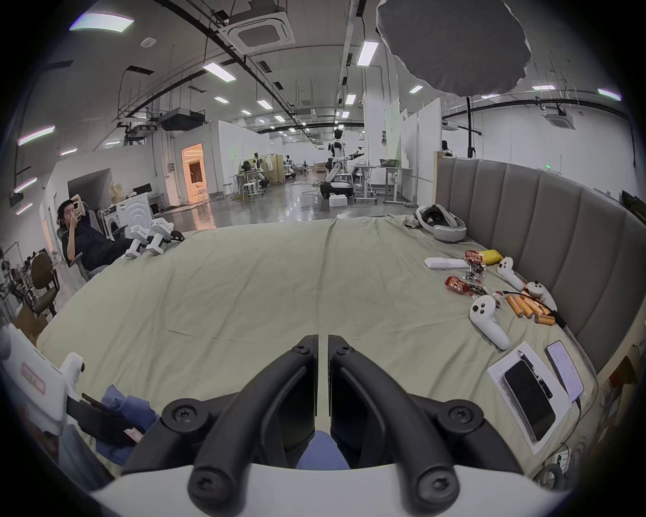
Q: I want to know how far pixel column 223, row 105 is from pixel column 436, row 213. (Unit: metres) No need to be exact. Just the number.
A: 8.3
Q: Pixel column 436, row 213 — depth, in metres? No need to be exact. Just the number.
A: 0.8
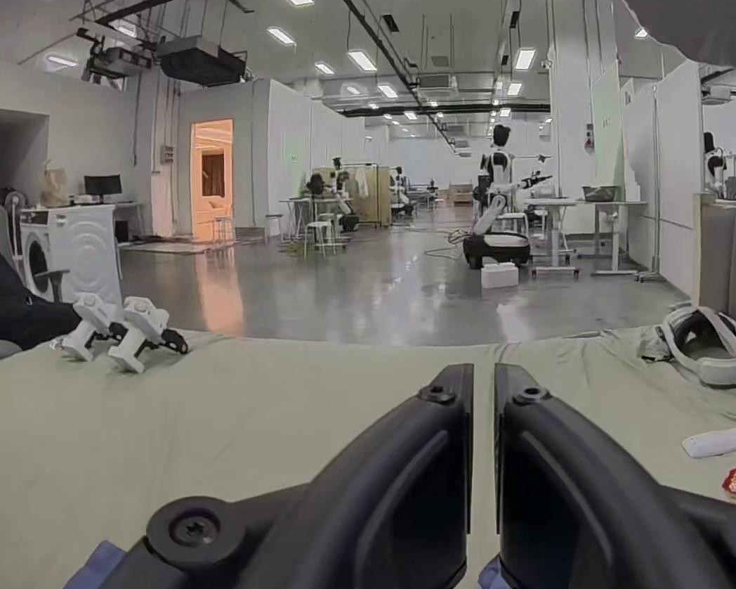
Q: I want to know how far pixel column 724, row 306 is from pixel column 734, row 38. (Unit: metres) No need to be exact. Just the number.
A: 0.8
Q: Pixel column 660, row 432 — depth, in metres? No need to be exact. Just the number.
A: 0.5
